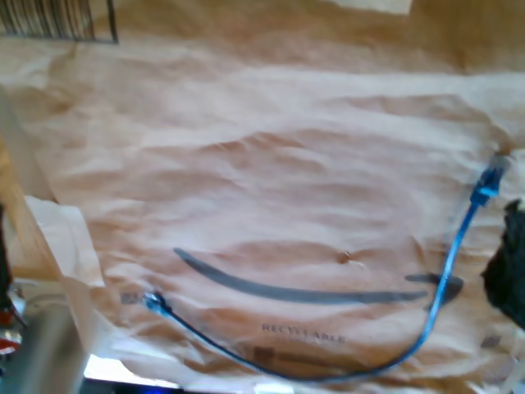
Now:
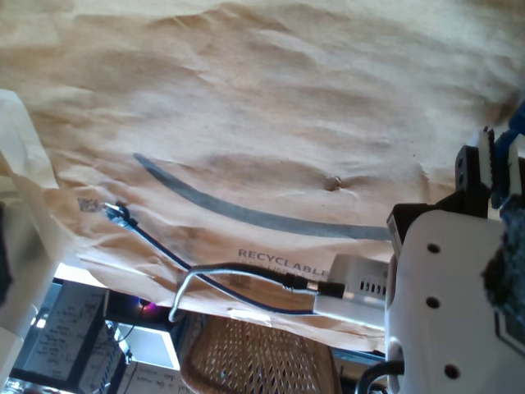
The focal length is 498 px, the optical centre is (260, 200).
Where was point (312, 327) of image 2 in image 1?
[334, 392]
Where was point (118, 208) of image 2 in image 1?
[156, 297]
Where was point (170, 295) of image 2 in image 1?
[198, 376]
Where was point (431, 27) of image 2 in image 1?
[409, 136]
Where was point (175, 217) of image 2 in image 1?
[206, 301]
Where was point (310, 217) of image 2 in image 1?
[325, 288]
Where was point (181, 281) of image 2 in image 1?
[209, 362]
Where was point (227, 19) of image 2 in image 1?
[258, 142]
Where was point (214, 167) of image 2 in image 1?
[242, 253]
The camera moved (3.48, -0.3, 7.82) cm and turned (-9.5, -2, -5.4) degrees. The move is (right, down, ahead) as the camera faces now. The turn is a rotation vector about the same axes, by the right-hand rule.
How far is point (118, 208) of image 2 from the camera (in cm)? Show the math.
Match in image 1: (156, 297)
Lens distortion: small
Without the rotation = (156, 297) rotated by (9.5, 2, 5.4) degrees = (171, 204)
Shift in x = 171 − 118 = 53 px
Pixels from centre = 171 − 260 = -89 px
Depth = (focal length × move right − pixels from centre × move ahead) / shift = (498 × 3.48 − (-89) × 7.82) / 53 = (1733.04 − (-695.98)) / 53 = 2429.02 / 53 = 45.8 cm
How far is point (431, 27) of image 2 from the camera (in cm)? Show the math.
Match in image 1: (409, 136)
Lens distortion: small
Without the rotation = (409, 136) rotated by (9.5, 2, 5.4) degrees = (443, 64)
Shift in y = 64 − 27 = 37 px
Pixels from centre = 64 − 200 = -136 px
Depth = (focal length × move down − pixels from centre × move ahead) / shift = (498 × (-0.3) − (-136) × 7.82) / 37 = (-149.4 − (-1063.52)) / 37 = 914.12 / 37 = 24.7 cm
